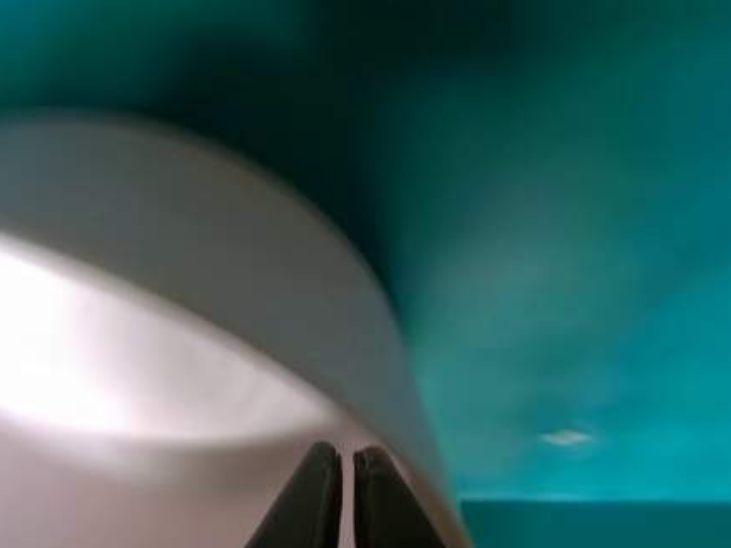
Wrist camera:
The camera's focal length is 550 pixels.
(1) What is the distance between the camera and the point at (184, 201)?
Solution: 3.5 in
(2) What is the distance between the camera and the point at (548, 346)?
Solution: 4.2 in
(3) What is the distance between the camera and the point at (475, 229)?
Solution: 3.7 in
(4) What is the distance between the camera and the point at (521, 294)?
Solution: 4.0 in
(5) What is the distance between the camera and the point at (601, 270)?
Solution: 3.8 in
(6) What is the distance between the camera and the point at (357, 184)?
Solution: 3.6 in
